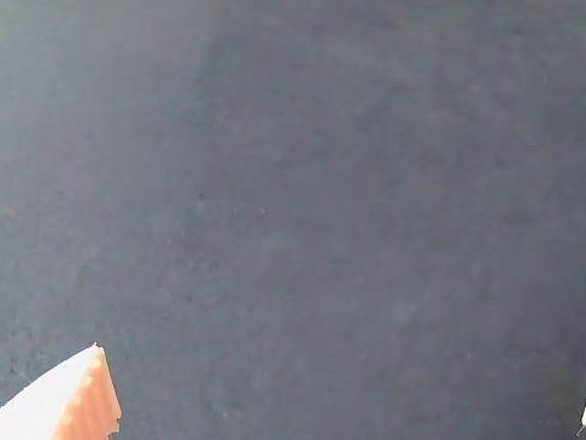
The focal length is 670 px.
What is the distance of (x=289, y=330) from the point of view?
13.74 inches

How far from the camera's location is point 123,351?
1.167ft

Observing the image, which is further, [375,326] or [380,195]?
[380,195]

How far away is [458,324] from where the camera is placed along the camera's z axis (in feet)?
1.11

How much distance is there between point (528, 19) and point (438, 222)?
189 millimetres

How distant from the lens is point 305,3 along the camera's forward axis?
0.48m

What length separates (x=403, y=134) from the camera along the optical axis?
0.40m

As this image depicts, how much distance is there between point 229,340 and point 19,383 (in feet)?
0.45

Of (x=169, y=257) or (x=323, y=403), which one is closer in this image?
(x=323, y=403)

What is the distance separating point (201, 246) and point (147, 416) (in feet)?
0.34

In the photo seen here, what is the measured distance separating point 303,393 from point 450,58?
24.3cm

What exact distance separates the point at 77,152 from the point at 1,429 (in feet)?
1.17

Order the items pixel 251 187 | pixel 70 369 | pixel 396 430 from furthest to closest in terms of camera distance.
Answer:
1. pixel 251 187
2. pixel 396 430
3. pixel 70 369

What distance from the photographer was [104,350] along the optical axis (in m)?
0.36

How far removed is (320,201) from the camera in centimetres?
38.6

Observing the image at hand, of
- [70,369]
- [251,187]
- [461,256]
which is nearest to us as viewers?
[70,369]

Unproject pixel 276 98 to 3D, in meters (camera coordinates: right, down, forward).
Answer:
(-0.011, -0.080, 0.430)

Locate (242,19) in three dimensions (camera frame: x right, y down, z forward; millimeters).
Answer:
(-40, -150, 475)

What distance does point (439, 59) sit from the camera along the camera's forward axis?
1.411 feet

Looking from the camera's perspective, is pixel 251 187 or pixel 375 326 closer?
pixel 375 326

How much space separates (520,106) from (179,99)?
0.744ft

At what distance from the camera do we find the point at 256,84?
43.9cm

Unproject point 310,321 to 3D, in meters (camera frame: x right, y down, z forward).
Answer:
(0.009, 0.053, 0.350)
